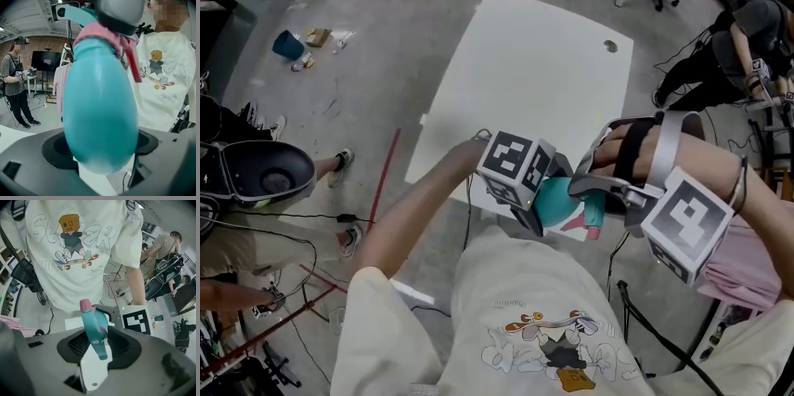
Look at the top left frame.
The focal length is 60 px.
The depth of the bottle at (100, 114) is 4.9 centimeters.
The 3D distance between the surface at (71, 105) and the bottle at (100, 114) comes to 3.0 centimeters.
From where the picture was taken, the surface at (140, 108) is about 15.0 centimeters away.
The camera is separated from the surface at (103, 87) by 5.1 centimeters.
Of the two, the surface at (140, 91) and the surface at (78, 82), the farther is the surface at (140, 91).
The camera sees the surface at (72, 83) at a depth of 5.7 centimeters.
